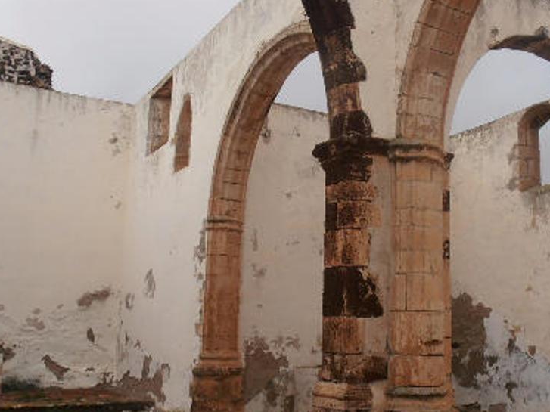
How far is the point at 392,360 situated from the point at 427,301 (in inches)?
16.9

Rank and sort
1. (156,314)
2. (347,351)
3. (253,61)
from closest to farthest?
(347,351) < (253,61) < (156,314)

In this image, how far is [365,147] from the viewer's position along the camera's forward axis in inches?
187

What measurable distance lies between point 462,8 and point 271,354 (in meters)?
4.64

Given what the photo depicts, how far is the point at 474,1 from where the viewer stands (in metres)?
5.01

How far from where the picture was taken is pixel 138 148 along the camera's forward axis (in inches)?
412

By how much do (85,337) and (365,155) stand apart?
258 inches

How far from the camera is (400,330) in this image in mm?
4575

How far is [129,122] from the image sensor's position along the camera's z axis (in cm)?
1095

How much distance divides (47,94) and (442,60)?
6.94 m

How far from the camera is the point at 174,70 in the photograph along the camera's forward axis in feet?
31.5

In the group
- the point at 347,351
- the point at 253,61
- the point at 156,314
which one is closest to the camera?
the point at 347,351

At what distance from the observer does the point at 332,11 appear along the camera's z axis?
5.08 m

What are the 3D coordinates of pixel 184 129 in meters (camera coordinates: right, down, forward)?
(-1.08, -0.92, 9.07)

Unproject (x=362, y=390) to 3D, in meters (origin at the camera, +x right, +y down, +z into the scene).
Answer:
(0.53, 1.12, 4.48)

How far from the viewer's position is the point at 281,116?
29.1 ft

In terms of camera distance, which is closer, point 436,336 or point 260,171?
point 436,336

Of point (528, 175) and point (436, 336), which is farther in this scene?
point (528, 175)

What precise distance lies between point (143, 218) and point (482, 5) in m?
5.38

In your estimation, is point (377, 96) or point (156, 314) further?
point (156, 314)

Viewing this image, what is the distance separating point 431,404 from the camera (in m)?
4.47

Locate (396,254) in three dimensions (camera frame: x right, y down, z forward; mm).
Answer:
(772, 309, 4694)

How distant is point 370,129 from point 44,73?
791 cm
